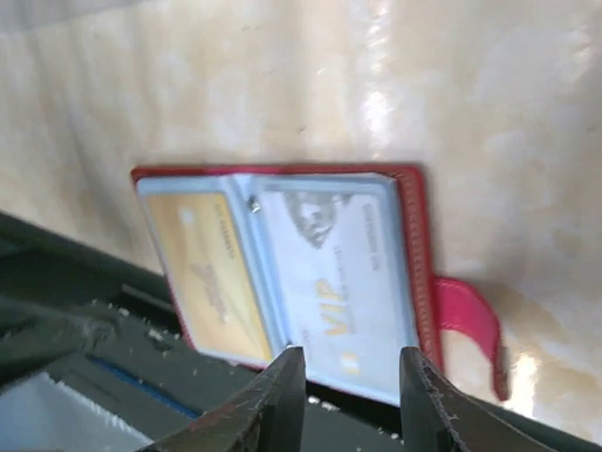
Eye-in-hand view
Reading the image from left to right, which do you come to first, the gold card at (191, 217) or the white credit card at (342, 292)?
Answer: the gold card
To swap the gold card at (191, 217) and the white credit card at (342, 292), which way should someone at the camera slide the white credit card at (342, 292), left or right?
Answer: left
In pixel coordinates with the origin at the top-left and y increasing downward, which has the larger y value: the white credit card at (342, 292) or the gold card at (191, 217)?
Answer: the white credit card
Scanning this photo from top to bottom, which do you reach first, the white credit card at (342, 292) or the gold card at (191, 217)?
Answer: the gold card
